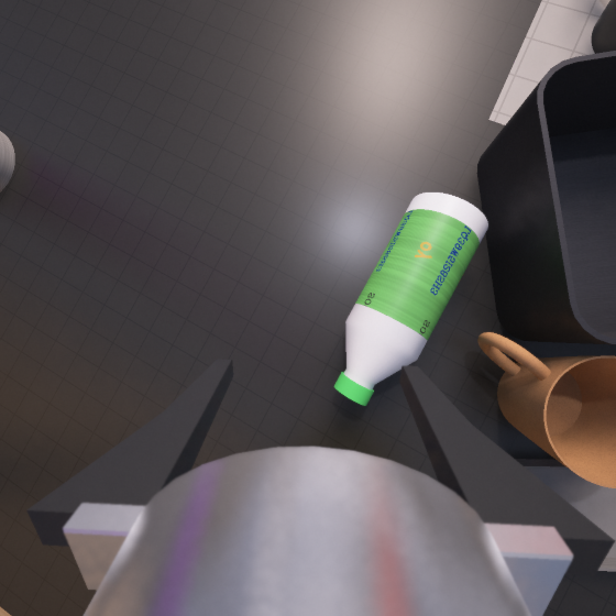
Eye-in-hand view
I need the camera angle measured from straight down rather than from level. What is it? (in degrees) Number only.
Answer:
8
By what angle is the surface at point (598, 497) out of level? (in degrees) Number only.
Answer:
0
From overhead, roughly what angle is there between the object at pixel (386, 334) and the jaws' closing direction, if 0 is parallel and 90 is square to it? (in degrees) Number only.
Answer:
63
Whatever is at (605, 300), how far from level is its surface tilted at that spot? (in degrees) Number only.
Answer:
0
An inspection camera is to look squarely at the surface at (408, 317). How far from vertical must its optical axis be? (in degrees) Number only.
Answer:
11
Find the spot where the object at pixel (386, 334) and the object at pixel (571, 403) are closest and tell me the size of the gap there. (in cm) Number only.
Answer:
3.2
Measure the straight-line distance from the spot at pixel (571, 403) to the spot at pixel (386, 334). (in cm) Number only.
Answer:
18.1
